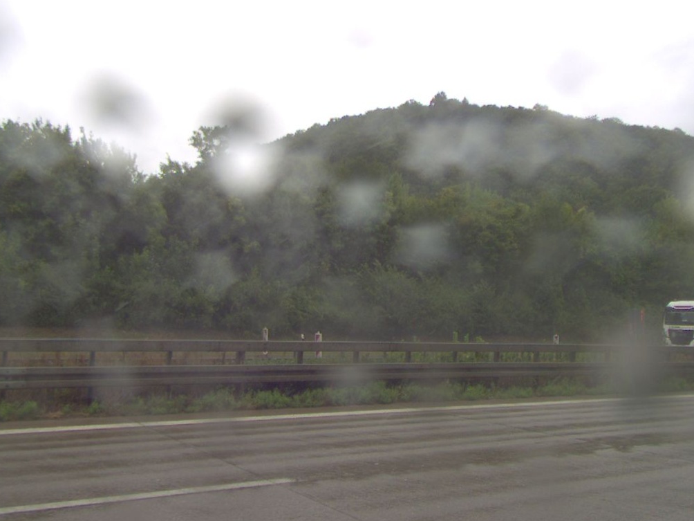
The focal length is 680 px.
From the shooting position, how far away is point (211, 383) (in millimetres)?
12440

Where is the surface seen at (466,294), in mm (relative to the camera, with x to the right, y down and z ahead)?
(8453, 2384, 50315)

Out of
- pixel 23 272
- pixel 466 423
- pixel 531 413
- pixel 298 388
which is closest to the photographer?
pixel 466 423

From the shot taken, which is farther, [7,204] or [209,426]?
[7,204]

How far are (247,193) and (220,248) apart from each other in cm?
378

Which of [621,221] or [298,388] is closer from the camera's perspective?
[298,388]

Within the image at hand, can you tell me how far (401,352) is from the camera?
15069 mm

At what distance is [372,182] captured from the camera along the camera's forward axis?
177ft

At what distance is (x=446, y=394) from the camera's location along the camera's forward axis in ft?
45.7

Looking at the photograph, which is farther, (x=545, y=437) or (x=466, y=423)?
(x=466, y=423)

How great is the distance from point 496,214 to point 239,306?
24778mm

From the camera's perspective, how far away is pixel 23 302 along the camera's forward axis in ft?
104

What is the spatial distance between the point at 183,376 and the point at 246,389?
2.03m

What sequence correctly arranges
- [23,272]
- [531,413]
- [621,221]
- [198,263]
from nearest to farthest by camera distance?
[531,413], [23,272], [198,263], [621,221]

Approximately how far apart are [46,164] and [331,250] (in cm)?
2042

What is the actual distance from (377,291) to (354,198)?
289 inches

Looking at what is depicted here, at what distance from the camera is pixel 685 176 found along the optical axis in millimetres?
24505

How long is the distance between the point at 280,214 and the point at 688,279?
953 inches

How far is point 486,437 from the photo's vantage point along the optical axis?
9.11 meters

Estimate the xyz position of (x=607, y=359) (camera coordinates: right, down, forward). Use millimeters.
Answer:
(6396, 2402, 17747)

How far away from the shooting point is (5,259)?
33.0 meters

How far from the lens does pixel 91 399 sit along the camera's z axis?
33.1 feet

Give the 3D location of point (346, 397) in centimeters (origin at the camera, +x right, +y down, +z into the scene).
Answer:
(-2, 246, 1267)
